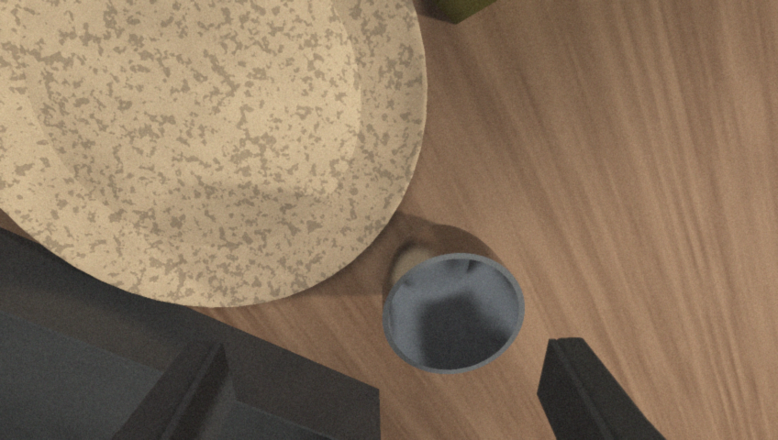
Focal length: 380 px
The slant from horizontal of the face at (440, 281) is 0°.
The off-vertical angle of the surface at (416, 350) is 1°.
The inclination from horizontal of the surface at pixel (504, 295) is 87°.
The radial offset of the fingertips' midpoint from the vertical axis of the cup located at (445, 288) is 1.5 inches.
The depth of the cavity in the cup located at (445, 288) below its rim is 2.0 inches.
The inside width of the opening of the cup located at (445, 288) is 2.2 inches.
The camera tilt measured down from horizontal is 69°.
